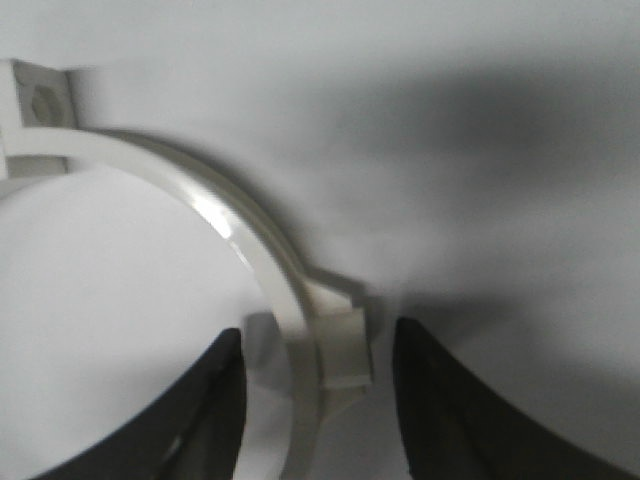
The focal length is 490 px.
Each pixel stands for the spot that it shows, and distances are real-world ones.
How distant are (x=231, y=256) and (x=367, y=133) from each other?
0.147 ft

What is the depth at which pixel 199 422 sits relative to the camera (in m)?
0.076

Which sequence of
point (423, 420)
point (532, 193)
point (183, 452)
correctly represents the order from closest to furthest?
point (183, 452)
point (423, 420)
point (532, 193)

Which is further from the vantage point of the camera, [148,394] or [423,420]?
[148,394]

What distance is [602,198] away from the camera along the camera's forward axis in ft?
0.369

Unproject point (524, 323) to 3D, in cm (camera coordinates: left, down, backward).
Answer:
(-4.9, 2.3, -11.8)

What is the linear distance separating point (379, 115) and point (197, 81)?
44mm

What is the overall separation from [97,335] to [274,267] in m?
0.057

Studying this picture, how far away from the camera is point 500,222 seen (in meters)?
0.115

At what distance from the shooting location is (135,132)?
4.70 inches

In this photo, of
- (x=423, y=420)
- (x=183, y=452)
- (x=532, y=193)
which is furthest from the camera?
(x=532, y=193)

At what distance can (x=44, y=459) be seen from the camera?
0.135 meters

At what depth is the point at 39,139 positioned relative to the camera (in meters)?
0.106

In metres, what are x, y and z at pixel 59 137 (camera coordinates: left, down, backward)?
(0.055, -0.019, -0.106)

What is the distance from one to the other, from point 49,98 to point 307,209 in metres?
0.064

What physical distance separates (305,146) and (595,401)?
9.2 centimetres

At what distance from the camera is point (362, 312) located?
109mm

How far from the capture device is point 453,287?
0.118 m

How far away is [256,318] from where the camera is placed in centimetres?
12.4

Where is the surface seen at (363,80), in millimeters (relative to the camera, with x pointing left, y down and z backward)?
(-11, -34, -113)

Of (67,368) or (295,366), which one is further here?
(67,368)

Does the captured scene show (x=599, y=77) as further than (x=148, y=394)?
No
